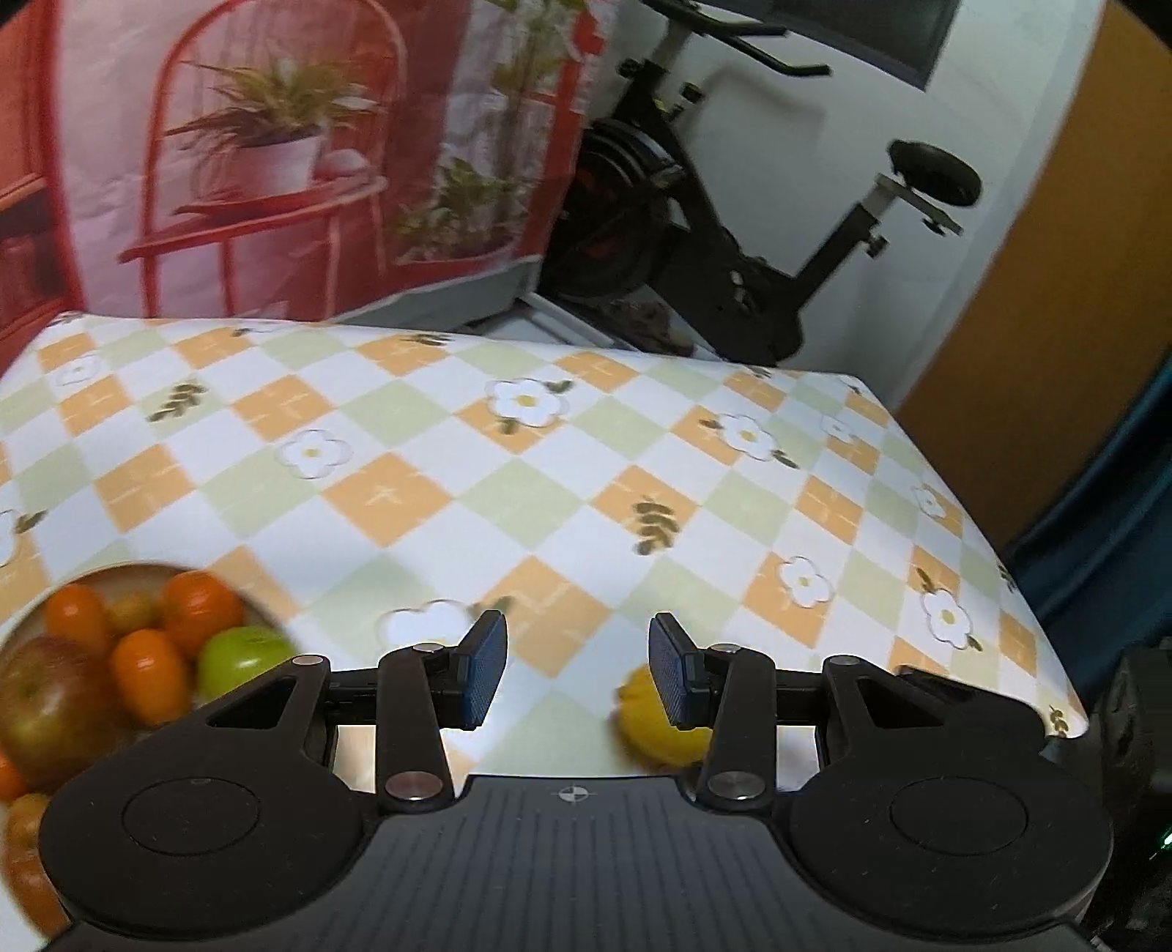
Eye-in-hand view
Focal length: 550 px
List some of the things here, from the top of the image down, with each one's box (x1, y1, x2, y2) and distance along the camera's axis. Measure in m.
1. black exercise bike: [540, 0, 982, 365]; 1.162 m
2. potted plant: [390, 0, 585, 286]; 0.988 m
3. potted plant: [166, 57, 377, 198]; 0.535 m
4. yellow fruit: [107, 591, 158, 637]; 0.179 m
5. green apple: [197, 626, 297, 701]; 0.167 m
6. yellow fruit: [615, 666, 711, 768]; 0.213 m

